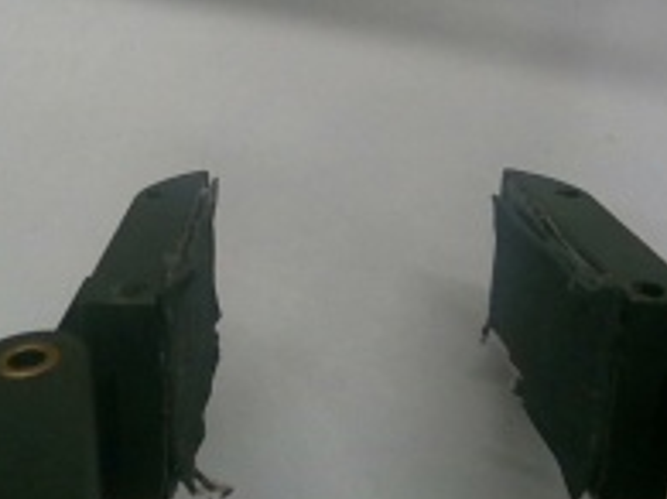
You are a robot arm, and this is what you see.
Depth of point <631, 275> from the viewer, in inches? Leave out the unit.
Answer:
2.9
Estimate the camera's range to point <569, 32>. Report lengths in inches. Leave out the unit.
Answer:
6.0
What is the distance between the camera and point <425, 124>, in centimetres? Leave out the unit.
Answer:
14.6
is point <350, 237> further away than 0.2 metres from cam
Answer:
No
